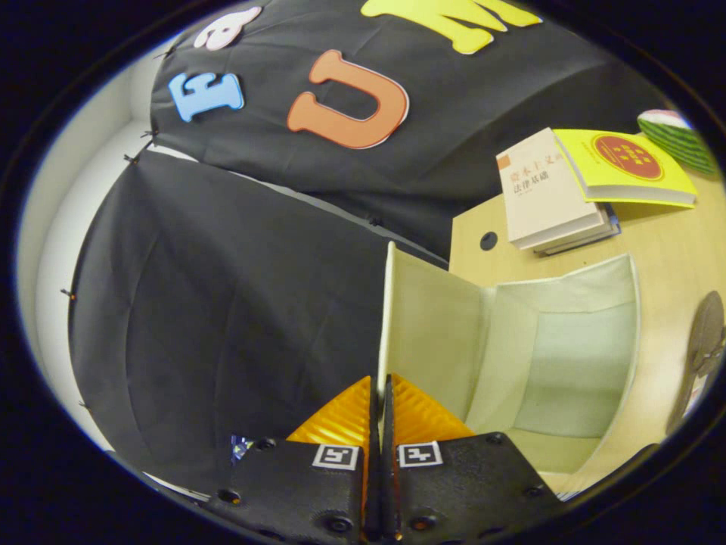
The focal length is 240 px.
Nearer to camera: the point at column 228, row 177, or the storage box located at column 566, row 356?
It's the storage box located at column 566, row 356.
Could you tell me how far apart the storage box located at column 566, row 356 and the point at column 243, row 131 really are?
Best guess: 45.1 inches.
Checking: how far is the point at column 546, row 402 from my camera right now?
I'd say 10.1 inches.
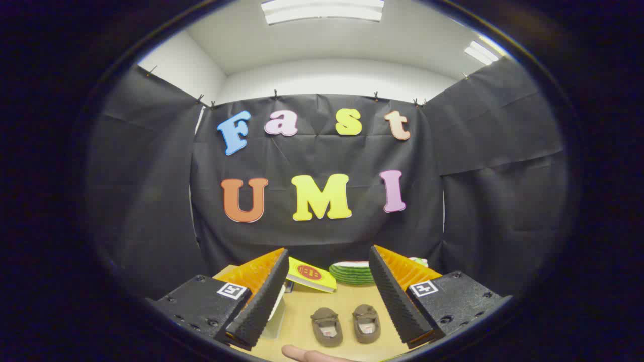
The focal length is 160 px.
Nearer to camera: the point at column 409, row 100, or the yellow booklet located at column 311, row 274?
It's the yellow booklet located at column 311, row 274.
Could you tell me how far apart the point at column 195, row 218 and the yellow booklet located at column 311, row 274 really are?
Best guess: 37.3 inches.
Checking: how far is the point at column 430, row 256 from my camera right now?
I'd say 35.5 inches.
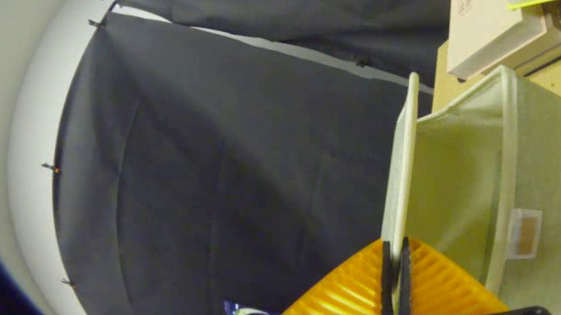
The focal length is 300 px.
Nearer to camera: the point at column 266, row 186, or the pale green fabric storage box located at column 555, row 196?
It's the pale green fabric storage box located at column 555, row 196.
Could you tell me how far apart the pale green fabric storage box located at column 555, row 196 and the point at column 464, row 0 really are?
Best guess: 15.4 inches.
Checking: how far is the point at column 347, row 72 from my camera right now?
I'd say 38.3 inches.
